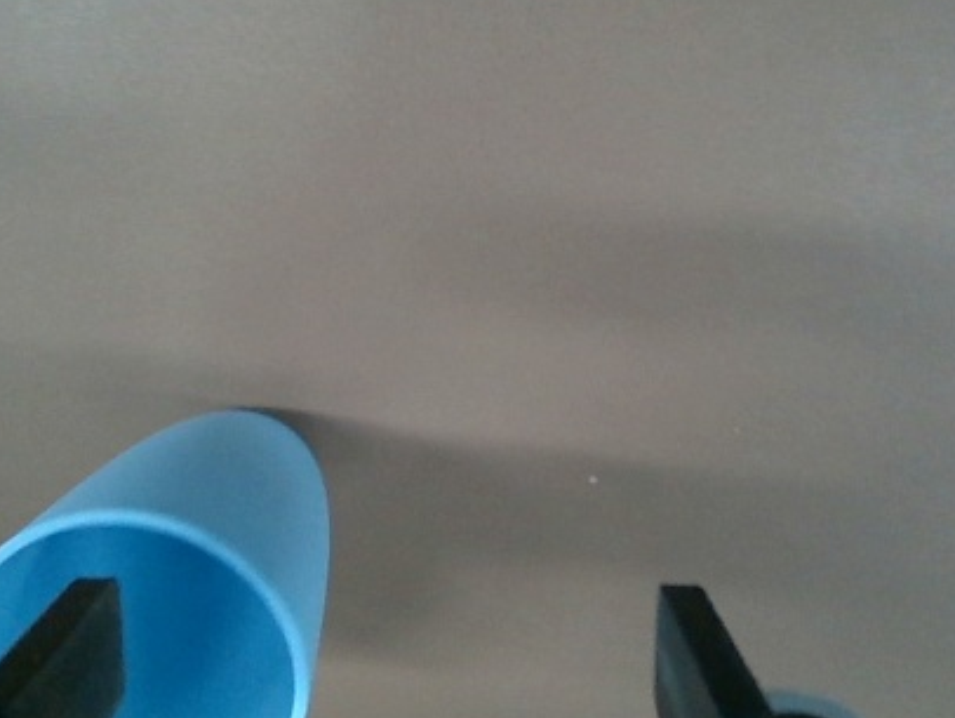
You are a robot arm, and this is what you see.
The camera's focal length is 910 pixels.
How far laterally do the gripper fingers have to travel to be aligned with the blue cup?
4.4 centimetres to the left

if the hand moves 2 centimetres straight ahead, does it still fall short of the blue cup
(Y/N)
Y

